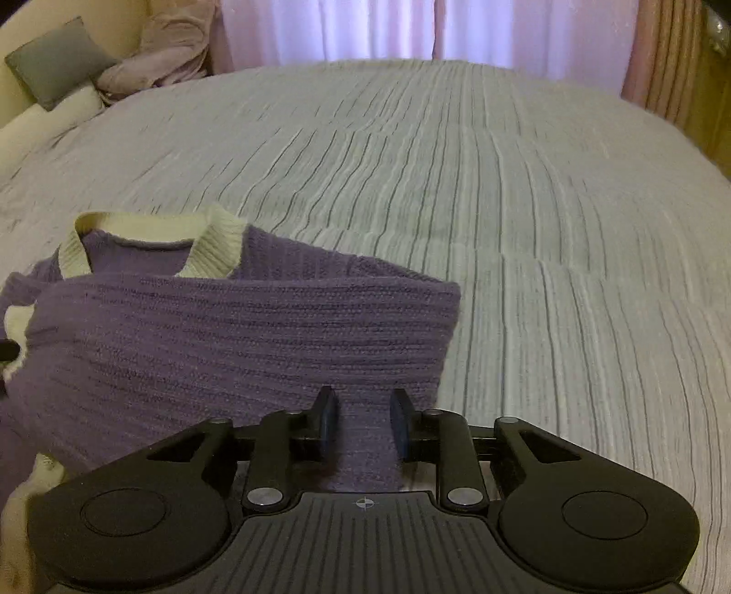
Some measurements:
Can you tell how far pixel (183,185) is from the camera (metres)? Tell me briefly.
The depth of pixel (183,185) is 0.293 metres.

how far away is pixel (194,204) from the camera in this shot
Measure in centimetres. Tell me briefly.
The depth of pixel (194,204) is 26.4 centimetres.

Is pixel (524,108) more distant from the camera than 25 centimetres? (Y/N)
Y.

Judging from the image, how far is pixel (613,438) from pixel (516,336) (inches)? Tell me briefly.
The actual distance between pixel (613,438) and pixel (516,336) is close to 3.0 inches.

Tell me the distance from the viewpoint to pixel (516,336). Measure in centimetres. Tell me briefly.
From the lens, pixel (516,336) is about 16.6 centimetres away.

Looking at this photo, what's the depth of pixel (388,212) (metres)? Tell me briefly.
From the lens, pixel (388,212) is about 0.236 metres away.

